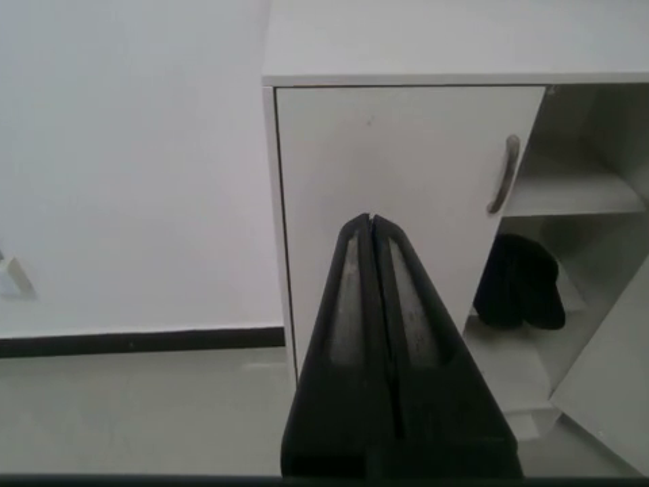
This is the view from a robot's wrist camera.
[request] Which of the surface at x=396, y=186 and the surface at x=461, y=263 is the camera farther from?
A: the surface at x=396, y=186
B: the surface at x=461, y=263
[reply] B: the surface at x=461, y=263
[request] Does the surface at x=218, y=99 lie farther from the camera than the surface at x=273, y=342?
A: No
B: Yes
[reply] A: No
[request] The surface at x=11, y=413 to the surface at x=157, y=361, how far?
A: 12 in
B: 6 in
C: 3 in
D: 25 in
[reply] A: 12 in
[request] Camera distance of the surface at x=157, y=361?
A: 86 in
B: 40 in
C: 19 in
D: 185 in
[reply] B: 40 in
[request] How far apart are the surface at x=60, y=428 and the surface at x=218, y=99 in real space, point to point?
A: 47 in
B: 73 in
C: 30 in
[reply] C: 30 in
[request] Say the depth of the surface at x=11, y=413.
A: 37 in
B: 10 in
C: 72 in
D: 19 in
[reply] A: 37 in
